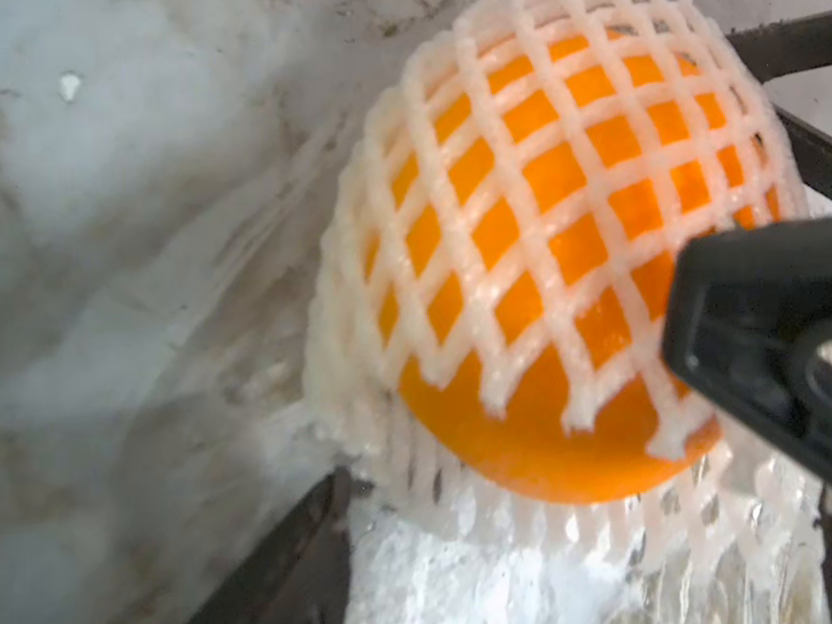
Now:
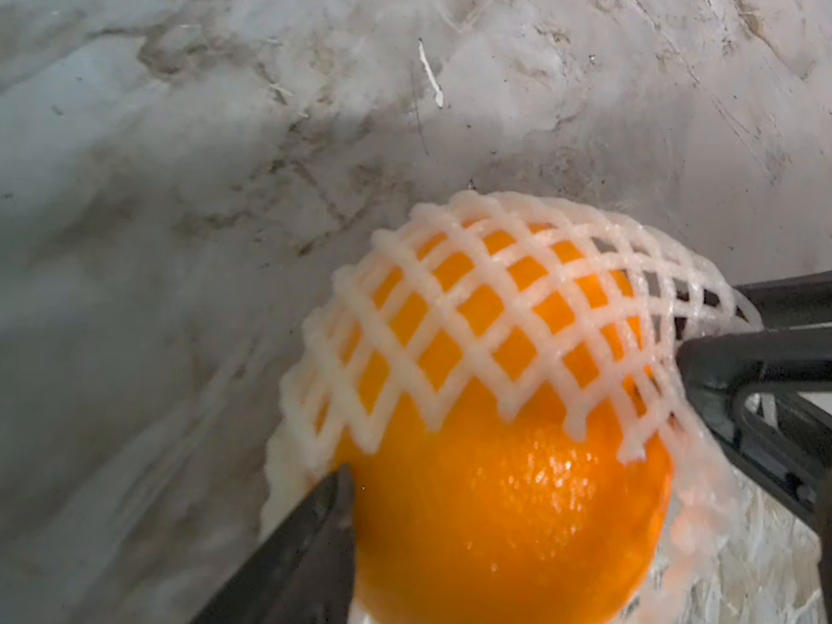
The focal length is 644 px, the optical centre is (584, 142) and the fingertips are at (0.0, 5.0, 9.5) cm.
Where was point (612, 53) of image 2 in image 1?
out of view
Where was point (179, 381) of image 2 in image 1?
[270, 144]
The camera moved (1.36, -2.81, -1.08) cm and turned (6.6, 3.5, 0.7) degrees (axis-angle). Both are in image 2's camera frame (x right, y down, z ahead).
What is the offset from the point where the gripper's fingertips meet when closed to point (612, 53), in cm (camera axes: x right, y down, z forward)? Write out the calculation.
Match in image 1: out of view, so can't triangulate
Estimated depth: about 24.4 cm
Right of the camera: about 1.1 cm
Down from the camera: about -3.1 cm
From the fingertips = (right, down, depth) - fingertips = (1.1, -3.1, 24.4) - (0.0, 5.0, 9.5) = (1.1, -8.1, 14.9) cm
Between the fingers? no
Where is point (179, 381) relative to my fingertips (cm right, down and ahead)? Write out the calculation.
Match in image 1: (270, 144)
Lens distortion: small, but non-square pixels can throw off triangulation
Estimated depth: about 12.1 cm
Right of the camera: about -7.6 cm
Down from the camera: about 4.2 cm
From the fingertips = (right, down, depth) - fingertips = (-7.6, 4.2, 12.1) - (0.0, 5.0, 9.5) = (-7.6, -0.8, 2.6) cm
Between the fingers? no
